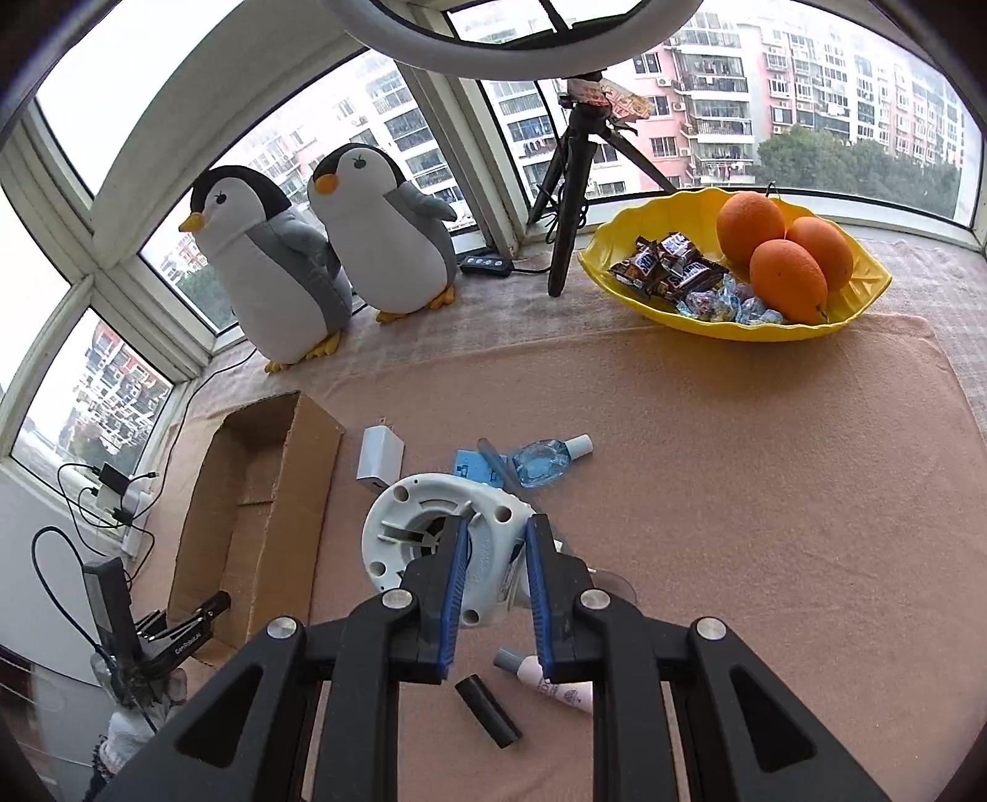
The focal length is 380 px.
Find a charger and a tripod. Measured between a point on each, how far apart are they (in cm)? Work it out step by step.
Charger: at (382, 452), depth: about 29.1 cm
Tripod: at (570, 163), depth: about 27.3 cm
Gap across the image: about 29.8 cm
Depth gap = 29.1 - 27.3 = 1.8 cm
Straight-line distance = sqrt(gap across the image^2 + depth gap^2) = sqrt(29.8^2 + 1.8^2) = 29.9 cm
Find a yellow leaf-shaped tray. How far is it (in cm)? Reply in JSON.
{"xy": [690, 213], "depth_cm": 31.9}
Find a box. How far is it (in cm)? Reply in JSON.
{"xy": [251, 530], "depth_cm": 34.0}
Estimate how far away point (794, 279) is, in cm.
21.1
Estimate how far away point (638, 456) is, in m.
0.248
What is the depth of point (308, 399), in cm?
32.0
